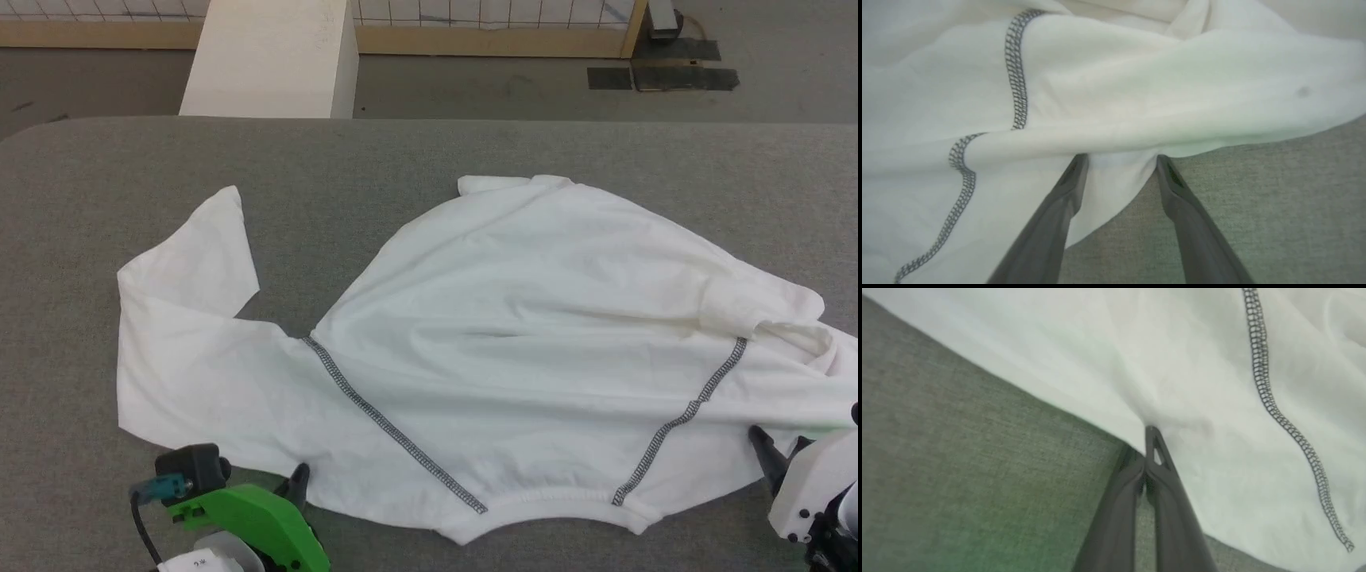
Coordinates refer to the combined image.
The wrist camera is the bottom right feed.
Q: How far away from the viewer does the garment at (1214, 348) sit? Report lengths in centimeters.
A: 12.3
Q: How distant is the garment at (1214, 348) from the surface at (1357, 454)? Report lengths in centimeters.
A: 14.0
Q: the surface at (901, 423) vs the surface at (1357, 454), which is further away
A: surface at (1357, 454)
